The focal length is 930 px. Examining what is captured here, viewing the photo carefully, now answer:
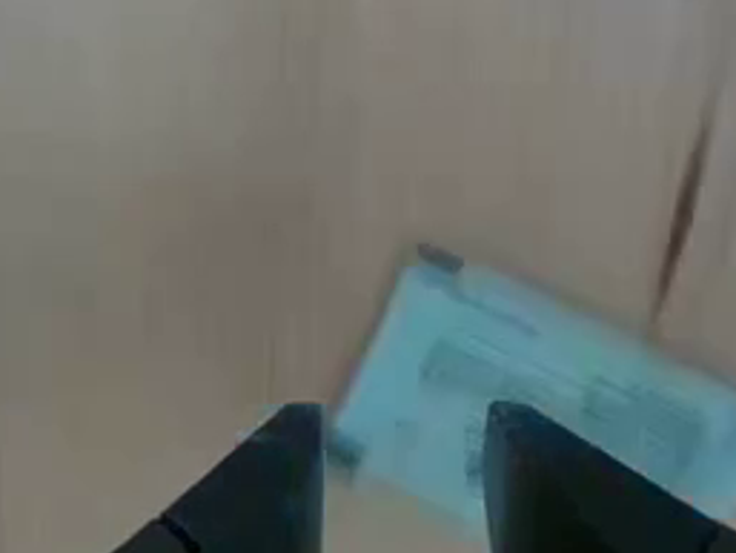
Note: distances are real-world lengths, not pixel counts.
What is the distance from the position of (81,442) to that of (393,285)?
0.165 feet

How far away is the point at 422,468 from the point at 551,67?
0.192 ft

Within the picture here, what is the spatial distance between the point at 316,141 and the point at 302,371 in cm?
3.2

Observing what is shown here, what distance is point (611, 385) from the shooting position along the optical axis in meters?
0.135

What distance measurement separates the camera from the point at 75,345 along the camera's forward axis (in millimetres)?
128

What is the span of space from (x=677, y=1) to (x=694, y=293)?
0.040 meters

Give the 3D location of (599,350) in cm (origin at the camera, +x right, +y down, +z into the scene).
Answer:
(3.2, 1.1, 13.4)

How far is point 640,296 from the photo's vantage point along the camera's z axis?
134 mm

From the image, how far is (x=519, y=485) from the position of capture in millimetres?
91

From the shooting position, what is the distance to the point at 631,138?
5.10 inches

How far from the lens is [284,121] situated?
0.125 m

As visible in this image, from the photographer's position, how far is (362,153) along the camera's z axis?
4.99 inches

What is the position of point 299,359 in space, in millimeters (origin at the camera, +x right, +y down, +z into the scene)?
(-10, 12, 131)

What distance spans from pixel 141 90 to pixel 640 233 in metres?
0.071

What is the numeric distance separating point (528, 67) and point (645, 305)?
0.122 ft

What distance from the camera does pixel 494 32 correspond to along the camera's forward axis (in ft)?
0.411

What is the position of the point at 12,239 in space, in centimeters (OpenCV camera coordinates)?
(-4.9, -0.5, 12.5)

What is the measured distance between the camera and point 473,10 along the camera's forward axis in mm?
124
